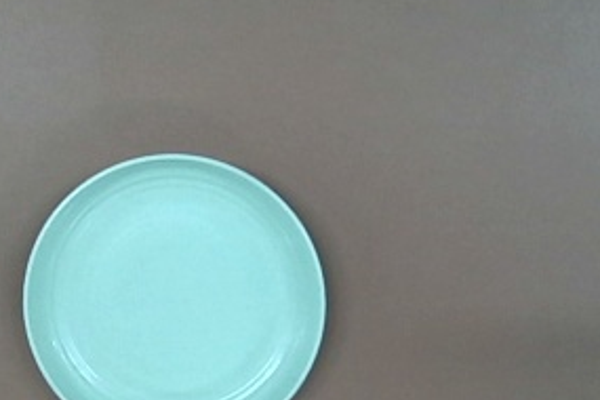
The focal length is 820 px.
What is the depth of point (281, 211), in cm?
52.6
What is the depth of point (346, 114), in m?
0.536
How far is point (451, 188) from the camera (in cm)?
54.3
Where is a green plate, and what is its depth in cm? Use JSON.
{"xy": [175, 302], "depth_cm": 55.6}
